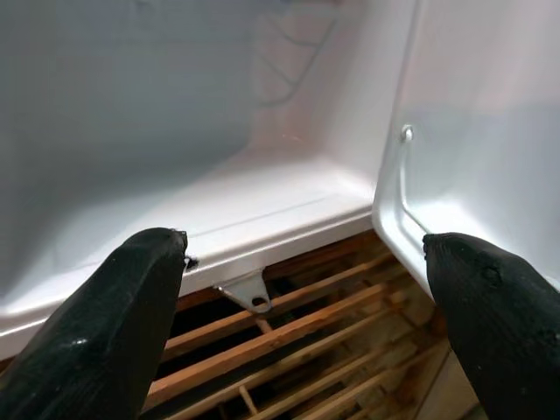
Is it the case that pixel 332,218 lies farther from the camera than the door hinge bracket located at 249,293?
Yes.
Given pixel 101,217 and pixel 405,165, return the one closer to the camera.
Pixel 405,165.
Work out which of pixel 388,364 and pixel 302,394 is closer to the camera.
Pixel 302,394.
